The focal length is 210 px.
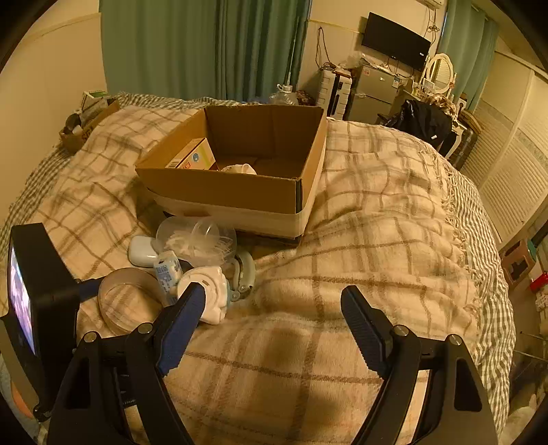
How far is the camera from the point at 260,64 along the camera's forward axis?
177.1cm

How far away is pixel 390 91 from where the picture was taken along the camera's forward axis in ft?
4.75

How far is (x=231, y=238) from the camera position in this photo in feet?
0.81

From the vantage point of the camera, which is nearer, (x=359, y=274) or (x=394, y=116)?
(x=359, y=274)

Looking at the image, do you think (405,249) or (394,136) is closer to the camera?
(405,249)

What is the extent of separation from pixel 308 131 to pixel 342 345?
0.30 metres

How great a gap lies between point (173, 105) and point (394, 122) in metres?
1.34

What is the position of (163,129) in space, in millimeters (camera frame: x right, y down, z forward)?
(-237, -214, 371)

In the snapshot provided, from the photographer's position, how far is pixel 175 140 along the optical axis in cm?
28.5

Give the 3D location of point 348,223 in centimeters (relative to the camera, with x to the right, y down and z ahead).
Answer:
(9.2, -0.8, 24.9)

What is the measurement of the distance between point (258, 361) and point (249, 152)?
13.82 inches

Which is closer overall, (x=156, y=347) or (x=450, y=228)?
(x=156, y=347)

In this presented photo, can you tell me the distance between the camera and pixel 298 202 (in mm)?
198

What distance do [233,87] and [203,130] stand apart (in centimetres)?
223.6

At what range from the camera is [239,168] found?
0.31 metres

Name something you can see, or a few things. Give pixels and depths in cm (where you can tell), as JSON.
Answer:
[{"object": "white figurine", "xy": [209, 294]}, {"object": "printed carton", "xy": [195, 157], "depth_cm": 29.8}]

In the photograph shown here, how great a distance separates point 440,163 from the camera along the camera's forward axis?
33.8cm

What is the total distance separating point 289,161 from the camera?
1.200ft
